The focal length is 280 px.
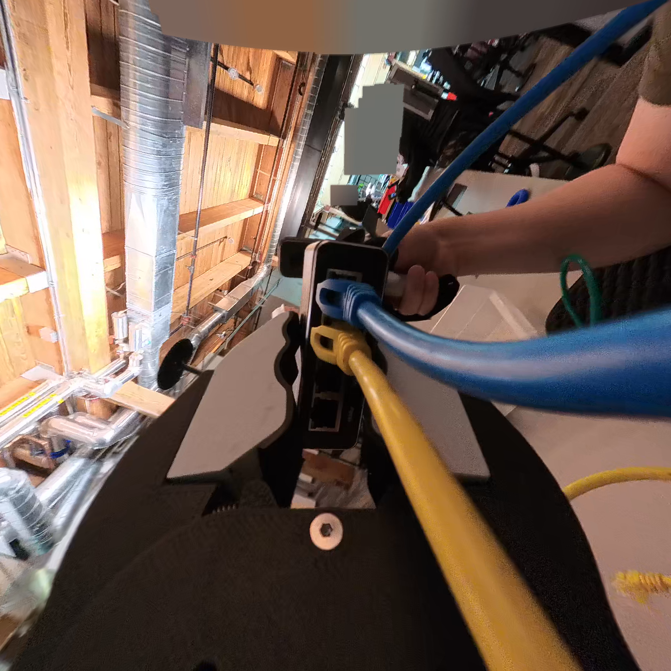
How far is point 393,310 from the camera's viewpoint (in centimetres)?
26.7

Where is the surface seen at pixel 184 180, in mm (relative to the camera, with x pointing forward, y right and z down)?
(3806, -2048, -2096)

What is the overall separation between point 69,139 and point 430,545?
2.681 m

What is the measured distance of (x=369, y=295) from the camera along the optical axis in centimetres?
9.4

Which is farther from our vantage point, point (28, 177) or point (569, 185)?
point (28, 177)

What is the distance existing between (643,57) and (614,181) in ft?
7.482

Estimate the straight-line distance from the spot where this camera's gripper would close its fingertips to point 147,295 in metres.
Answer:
3.172

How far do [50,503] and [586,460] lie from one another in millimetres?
3896

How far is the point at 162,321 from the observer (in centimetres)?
306.1

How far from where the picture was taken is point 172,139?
6.918 feet

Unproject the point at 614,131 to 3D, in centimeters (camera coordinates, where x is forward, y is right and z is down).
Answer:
(149.1, 147.6, -108.0)

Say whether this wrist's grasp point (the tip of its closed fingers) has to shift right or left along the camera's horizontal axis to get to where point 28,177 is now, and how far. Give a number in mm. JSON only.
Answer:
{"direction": "left", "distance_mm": 1980}

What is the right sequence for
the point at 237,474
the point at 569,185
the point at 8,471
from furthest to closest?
the point at 8,471, the point at 569,185, the point at 237,474

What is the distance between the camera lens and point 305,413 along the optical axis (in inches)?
5.04

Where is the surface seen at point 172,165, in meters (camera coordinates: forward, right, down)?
(2.224, -1.285, -1.346)

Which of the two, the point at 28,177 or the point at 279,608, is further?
the point at 28,177

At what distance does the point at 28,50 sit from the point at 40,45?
0.085m

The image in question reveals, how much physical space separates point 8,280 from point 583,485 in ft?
10.320

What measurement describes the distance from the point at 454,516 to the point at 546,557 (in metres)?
0.021

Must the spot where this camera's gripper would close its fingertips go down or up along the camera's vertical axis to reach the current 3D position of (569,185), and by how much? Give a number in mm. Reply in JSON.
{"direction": "up", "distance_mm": 147}

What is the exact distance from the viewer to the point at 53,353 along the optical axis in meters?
2.704

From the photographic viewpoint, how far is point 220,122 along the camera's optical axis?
11.548 feet

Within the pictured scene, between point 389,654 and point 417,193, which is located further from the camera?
point 417,193

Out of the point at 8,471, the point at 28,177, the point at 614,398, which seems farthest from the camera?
the point at 8,471

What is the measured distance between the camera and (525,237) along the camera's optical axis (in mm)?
290

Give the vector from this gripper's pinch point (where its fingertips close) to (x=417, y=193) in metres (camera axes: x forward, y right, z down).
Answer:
(2.078, 0.647, -1.115)

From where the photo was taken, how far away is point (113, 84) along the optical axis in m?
2.403
